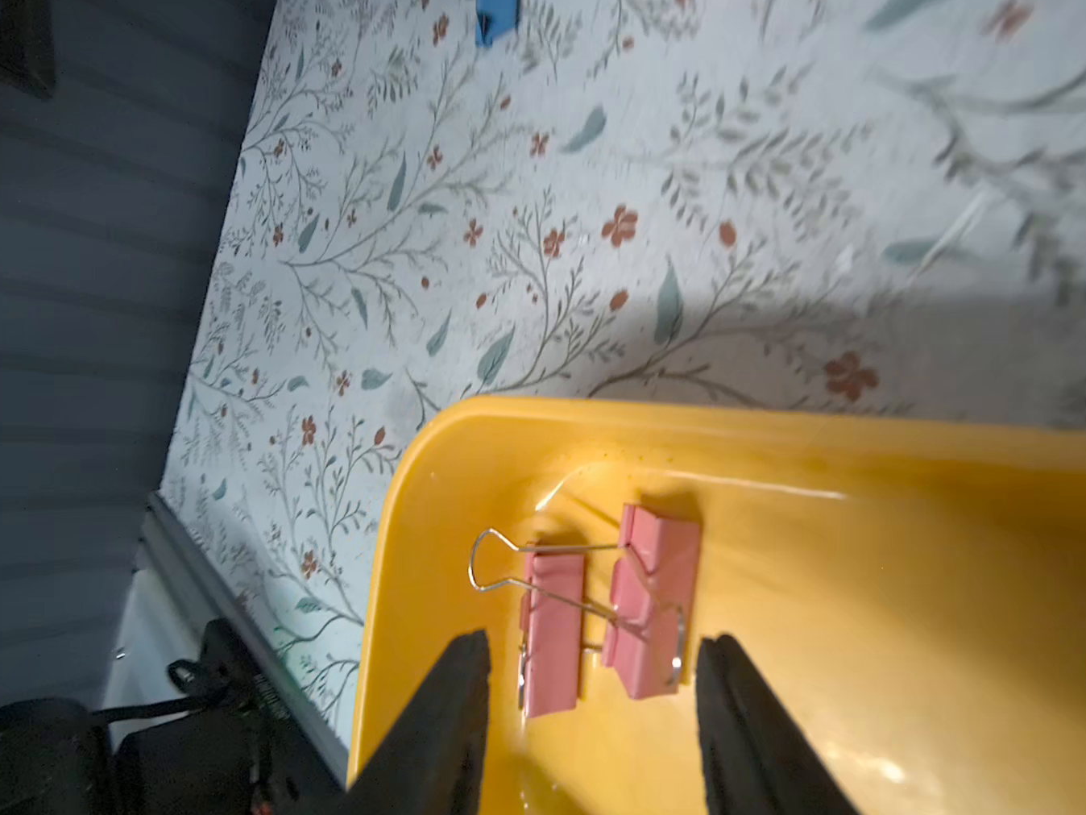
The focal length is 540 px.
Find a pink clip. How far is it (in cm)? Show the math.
Position in the image: (650, 583)
Endpoints: (610, 599), (689, 610)
Size in pixels = √((689 − 610)² + (610 − 599)²) = 80 px
True size ≈ 2.6 cm
Depth = focal length × true size / size in pixels = 540 × 2.6 / 80 = 17.6 cm
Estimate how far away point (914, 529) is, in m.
0.144
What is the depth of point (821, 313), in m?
0.170
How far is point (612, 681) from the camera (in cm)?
19.1
